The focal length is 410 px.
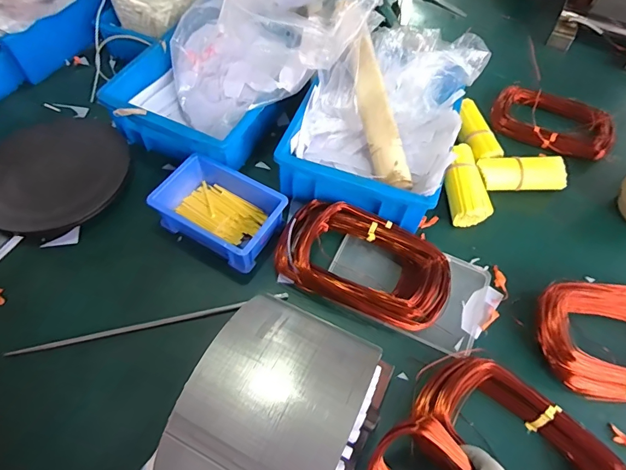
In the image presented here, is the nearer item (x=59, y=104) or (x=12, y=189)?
(x=12, y=189)

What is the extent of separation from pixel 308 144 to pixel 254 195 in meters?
0.105

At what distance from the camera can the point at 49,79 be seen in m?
0.673

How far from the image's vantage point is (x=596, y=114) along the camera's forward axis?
62.8 cm

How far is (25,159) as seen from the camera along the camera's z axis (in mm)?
549

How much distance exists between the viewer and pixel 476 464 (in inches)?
13.69

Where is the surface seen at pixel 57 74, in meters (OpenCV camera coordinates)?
(-0.419, -0.263, 0.675)

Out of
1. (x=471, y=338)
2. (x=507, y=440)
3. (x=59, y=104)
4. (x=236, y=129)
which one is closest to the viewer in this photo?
(x=507, y=440)

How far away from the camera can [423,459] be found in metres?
0.411

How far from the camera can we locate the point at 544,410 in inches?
16.21

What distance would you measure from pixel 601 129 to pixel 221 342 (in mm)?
658

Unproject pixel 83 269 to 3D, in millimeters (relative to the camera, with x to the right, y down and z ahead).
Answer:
(-277, 41, 498)

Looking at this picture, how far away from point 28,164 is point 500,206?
640 mm

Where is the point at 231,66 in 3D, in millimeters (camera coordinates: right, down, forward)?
(-116, -242, 592)

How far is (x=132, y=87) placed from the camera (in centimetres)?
58.4

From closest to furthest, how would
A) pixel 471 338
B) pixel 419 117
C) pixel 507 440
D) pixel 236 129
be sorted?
1. pixel 507 440
2. pixel 471 338
3. pixel 236 129
4. pixel 419 117

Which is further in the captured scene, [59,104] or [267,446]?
[59,104]

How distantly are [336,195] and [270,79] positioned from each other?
0.617 ft

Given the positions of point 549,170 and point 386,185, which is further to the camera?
point 549,170

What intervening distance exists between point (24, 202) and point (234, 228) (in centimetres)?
26.8

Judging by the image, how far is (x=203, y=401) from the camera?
0.826 feet

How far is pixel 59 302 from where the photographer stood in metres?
0.480

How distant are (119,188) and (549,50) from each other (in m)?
0.795
